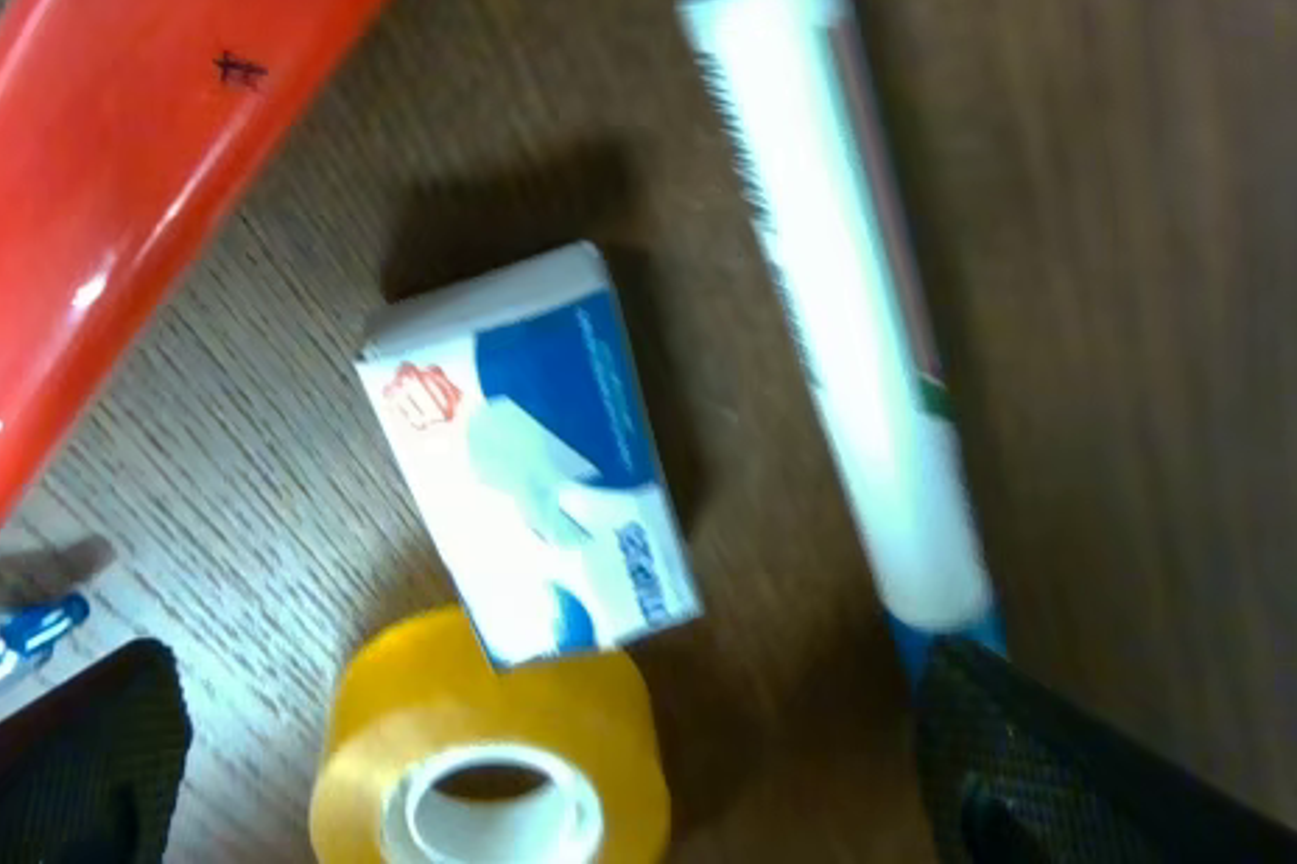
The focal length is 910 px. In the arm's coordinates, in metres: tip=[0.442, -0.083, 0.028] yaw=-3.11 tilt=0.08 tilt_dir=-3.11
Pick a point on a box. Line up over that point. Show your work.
Box: pixel (493, 364)
Going straight down, the gripper lands at: (539, 547)
Offset right in the image: about -0.005 m
Offset up in the image: about 0.026 m
Image right, in the arm's axes = (cos(yaw), sin(yaw)) = (cos(-3.11), sin(-3.11)) = (-1.000, -0.032)
Image up, in the arm's axes = (-sin(yaw), cos(yaw)) = (0.032, -1.000)
Move = offset right * image right + offset up * image up = -0.005 * (-1.000, -0.032) + 0.026 * (0.032, -1.000) = (0.006, -0.026) m
New position = tip + move = (0.442, -0.083) + (0.006, -0.026) = (0.448, -0.109) m
Distance to move = sqrt(0.006^2 + (-0.026)^2) = 0.027 m
Lined up to begin with (within 0.02 m)? 0.027 >= 0.02, so no
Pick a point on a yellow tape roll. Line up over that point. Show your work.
Yellow tape roll: pixel (437, 720)
Going straight down, the gripper lands at: (539, 547)
Offset right in the image: about -0.015 m
Offset up in the image: about -0.029 m
Image right, in the arm's axes = (cos(yaw), sin(yaw)) = (cos(-3.11), sin(-3.11)) = (-1.000, -0.032)
Image up, in the arm's axes = (-sin(yaw), cos(yaw)) = (0.032, -1.000)
Move = offset right * image right + offset up * image up = -0.015 * (-1.000, -0.032) + (-0.029) * (0.032, -1.000) = (0.014, 0.029) m
New position = tip + move = (0.442, -0.083) + (0.014, 0.029) = (0.456, -0.054) m
Distance to move = sqrt(0.014^2 + 0.029^2) = 0.032 m
Lined up to begin with (within 0.02 m)? 0.032 >= 0.02, so no
